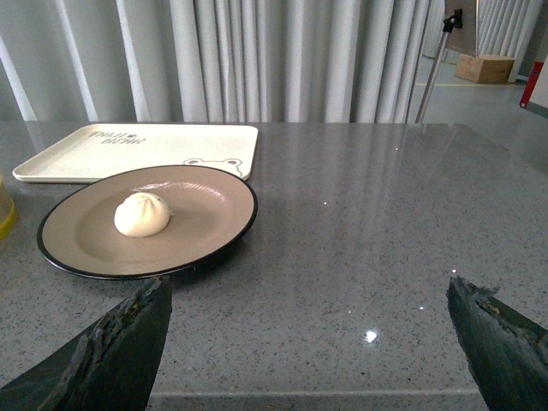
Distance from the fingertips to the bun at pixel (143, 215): 29.8 centimeters.
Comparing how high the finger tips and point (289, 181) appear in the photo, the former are lower.
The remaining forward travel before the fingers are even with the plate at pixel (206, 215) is 27.3 centimeters.
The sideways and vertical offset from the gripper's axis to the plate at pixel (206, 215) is 8.9 centimeters to the left and 14.0 centimeters down.
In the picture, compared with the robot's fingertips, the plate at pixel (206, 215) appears higher.
